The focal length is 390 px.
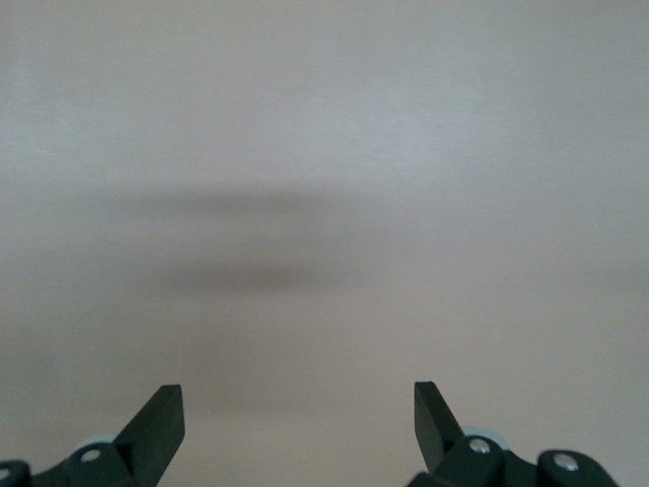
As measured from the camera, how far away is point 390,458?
1.884 ft

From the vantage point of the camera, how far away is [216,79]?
1.558 feet

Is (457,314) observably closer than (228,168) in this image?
No

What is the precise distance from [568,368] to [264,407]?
432 mm

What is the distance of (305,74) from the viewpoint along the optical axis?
47.3 cm

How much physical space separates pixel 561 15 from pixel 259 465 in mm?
716

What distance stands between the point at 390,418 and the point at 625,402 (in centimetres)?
33.3

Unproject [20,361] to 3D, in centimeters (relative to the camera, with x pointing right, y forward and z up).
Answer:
(-43.3, 55.0, -16.5)

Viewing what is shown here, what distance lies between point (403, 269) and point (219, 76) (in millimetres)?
334

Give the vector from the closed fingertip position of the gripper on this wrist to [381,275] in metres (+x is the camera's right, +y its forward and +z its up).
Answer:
(0.083, 0.357, 0.020)

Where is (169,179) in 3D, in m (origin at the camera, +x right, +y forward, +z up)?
(-0.201, 0.499, 0.084)

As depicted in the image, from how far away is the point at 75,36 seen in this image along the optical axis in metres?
0.467

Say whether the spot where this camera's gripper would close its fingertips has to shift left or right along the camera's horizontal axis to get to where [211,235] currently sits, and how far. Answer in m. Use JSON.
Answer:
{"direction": "left", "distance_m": 0.140}

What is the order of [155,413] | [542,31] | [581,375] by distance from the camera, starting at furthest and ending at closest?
[581,375] > [542,31] > [155,413]

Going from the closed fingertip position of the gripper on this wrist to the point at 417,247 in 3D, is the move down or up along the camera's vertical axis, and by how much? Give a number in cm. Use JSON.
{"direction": "up", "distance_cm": 5.7}

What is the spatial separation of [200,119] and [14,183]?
0.845 ft

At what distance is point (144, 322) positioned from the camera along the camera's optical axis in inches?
21.14

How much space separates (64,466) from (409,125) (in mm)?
466

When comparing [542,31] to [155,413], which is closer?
[155,413]

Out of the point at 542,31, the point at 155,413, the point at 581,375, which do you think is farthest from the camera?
the point at 581,375

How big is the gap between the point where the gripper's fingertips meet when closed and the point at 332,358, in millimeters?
393

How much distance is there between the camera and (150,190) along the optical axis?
502 mm

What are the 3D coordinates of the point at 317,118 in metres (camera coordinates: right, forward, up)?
(-0.011, 0.483, 0.156)

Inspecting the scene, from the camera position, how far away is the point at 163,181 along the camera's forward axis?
50.0 cm

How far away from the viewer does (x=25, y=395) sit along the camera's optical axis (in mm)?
560

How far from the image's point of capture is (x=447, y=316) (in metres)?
0.531
